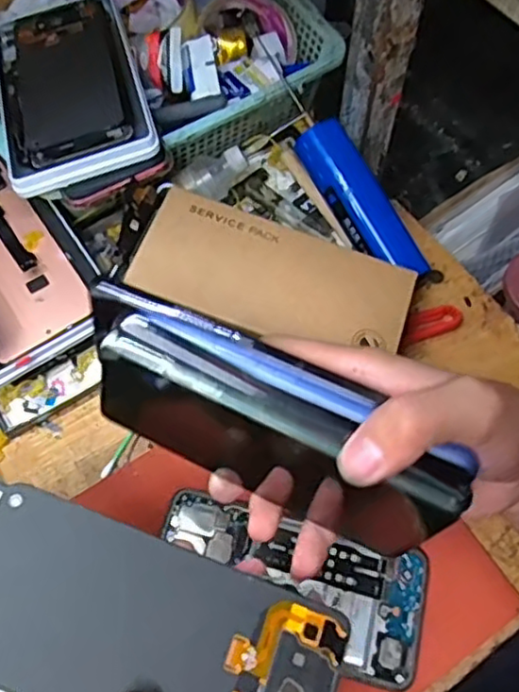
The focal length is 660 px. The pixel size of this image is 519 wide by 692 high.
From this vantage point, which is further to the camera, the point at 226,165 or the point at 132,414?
the point at 226,165

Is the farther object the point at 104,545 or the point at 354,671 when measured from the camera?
the point at 354,671

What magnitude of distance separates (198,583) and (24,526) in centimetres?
7.5

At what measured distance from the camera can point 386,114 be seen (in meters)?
0.449

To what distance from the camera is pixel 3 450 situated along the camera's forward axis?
43.8 centimetres

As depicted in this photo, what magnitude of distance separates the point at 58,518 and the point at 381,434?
0.447 ft

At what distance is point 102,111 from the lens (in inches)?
16.97

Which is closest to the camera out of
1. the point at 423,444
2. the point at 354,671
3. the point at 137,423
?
the point at 423,444

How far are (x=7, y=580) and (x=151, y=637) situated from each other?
61 millimetres

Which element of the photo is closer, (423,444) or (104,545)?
(423,444)

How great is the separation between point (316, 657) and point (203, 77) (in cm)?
37.9

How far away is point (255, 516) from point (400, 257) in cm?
22.6

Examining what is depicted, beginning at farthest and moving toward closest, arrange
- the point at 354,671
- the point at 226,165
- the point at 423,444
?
the point at 226,165
the point at 354,671
the point at 423,444

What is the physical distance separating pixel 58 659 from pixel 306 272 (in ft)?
0.830

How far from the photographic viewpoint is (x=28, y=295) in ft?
1.432

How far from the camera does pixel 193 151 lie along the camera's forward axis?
495mm

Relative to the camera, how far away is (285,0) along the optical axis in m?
0.527

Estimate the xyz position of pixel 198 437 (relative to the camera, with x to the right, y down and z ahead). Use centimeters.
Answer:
(-3.0, 4.5, 32.9)

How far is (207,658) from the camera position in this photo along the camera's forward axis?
26.5 centimetres

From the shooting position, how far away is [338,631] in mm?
276

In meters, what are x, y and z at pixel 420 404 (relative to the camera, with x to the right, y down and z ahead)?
(0.060, 0.022, 0.245)

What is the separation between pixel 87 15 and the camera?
19.11 inches

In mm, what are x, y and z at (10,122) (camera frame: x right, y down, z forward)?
(-172, -155, 446)
